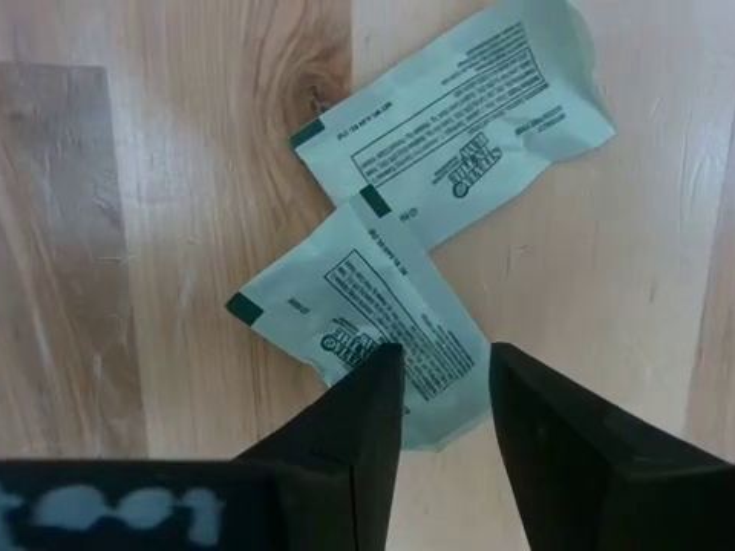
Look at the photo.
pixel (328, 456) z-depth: 6 cm
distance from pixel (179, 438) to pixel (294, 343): 3 cm
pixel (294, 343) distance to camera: 10 cm
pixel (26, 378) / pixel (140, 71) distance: 6 cm
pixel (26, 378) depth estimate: 10 cm
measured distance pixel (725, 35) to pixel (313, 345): 11 cm
